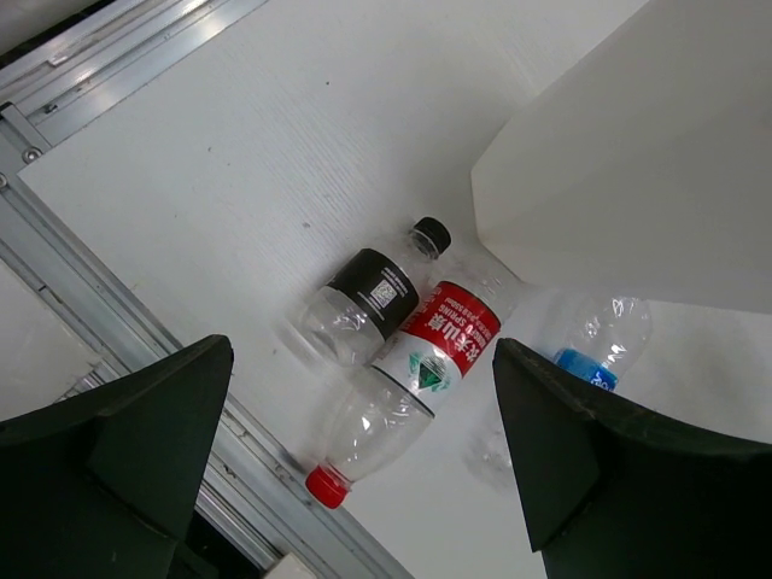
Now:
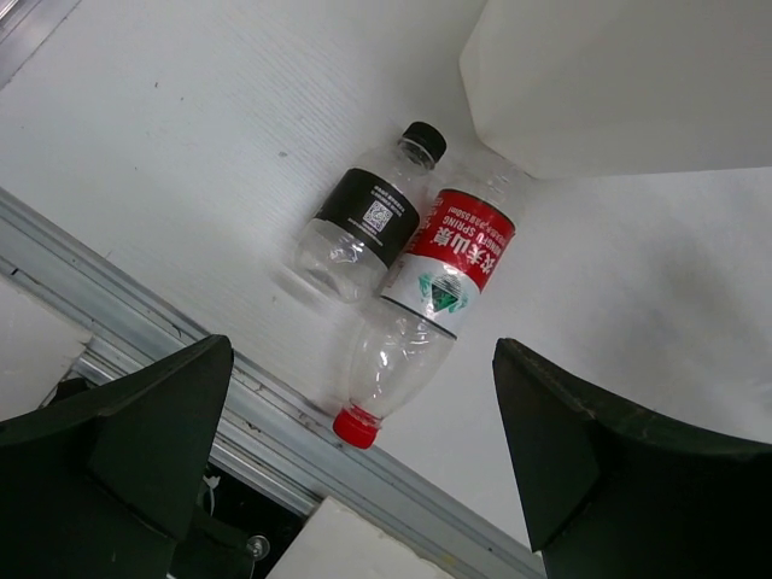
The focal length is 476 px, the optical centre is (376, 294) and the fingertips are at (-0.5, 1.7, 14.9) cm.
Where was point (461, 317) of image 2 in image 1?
[442, 397]
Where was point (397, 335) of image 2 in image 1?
[380, 405]
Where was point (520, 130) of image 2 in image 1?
[516, 242]
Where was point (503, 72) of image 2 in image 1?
[508, 192]
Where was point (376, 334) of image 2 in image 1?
[361, 401]
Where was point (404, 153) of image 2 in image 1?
[413, 242]
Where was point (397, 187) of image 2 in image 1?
[404, 271]
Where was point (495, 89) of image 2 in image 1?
[499, 204]
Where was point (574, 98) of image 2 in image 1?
[565, 226]
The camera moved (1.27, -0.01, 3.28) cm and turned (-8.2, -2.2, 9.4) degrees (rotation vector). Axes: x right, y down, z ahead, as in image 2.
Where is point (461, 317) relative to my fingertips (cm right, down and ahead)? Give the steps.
Match in image 1: (442, 397)
Lens distortion: small
With the camera's turn undone = (442, 397) rotated by (8.2, 2.2, -9.4) degrees = (470, 315)
Shift in x = 470 - 461 = 9 px, too small to triangulate
Depth ~ 32.5 cm
Right of the camera = (x - centre x) * depth / focal length = (461 - 376) * 32.5 / 476 = 5.8 cm
Down from the camera = (y - centre y) * depth / focal length = (317 - 294) * 32.5 / 476 = 1.6 cm
Offset = (right, down, depth) - fingertips = (5.8, 1.6, 32.5) - (-0.5, 1.7, 14.9) = (6.3, -0.1, 17.6) cm
If I closed now, would that point be between the fingertips? no
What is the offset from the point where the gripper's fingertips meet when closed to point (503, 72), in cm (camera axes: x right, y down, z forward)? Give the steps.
Match in image 1: (508, 192)
Lens distortion: small
With the camera's turn undone = (508, 192) rotated by (8.2, 2.2, -9.4) degrees = (509, 93)
Shift in y = 93 - 72 = 21 px
Pixels from centre = 93 - 294 = -201 px
Depth = (focal length * move down - pixels from centre * move ahead) / shift = (476 * (-0.01) - (-201) * 3.28) / 21 = (-4.76 - (-659.28)) / 21 = 654.52 / 21 = 31.2 cm
Right of the camera = (x - centre x) * depth / focal length = (503 - 376) * 31.2 / 476 = 8.3 cm
Down from the camera = (y - centre y) * depth / focal length = (72 - 294) * 31.2 / 476 = -14.6 cm
Offset = (right, down, depth) - fingertips = (8.3, -14.6, 31.2) - (-0.5, 1.7, 14.9) = (8.8, -16.3, 16.3) cm
If I closed now, would that point be between the fingertips? no
